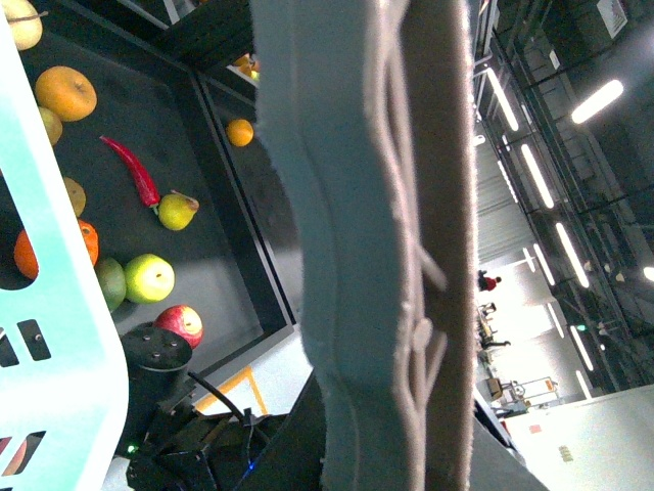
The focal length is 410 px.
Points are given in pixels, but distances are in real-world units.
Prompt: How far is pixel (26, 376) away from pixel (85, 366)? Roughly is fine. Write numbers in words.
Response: Four centimetres

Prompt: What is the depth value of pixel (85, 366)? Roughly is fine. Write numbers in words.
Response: Twenty-one centimetres

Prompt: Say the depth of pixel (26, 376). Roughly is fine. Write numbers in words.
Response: Twenty-two centimetres

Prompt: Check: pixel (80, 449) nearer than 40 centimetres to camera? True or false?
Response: True

